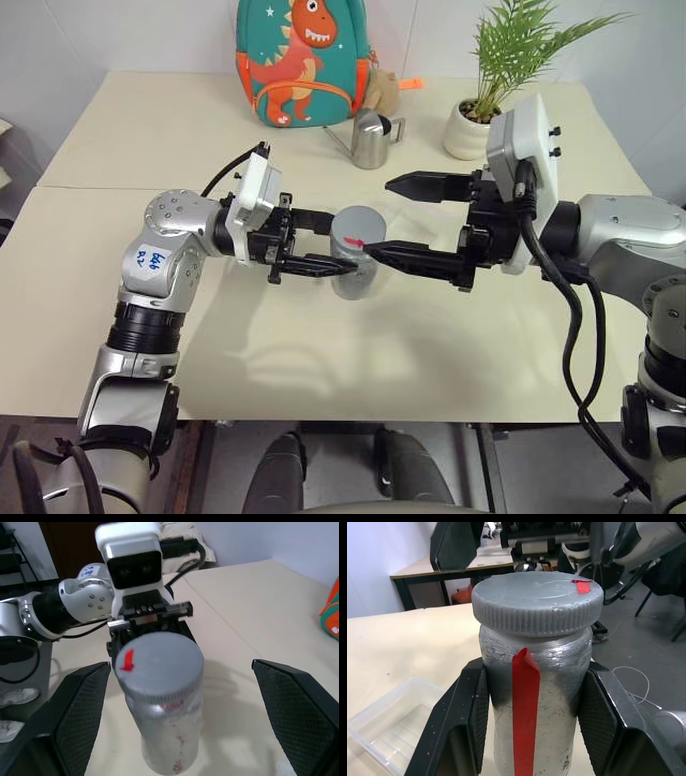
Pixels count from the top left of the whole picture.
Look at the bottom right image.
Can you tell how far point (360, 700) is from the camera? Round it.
Point (360, 700) sits about 33 centimeters away.

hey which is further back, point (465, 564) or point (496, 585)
The farther one is point (465, 564).

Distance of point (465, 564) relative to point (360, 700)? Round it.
Roughly 34 centimeters.

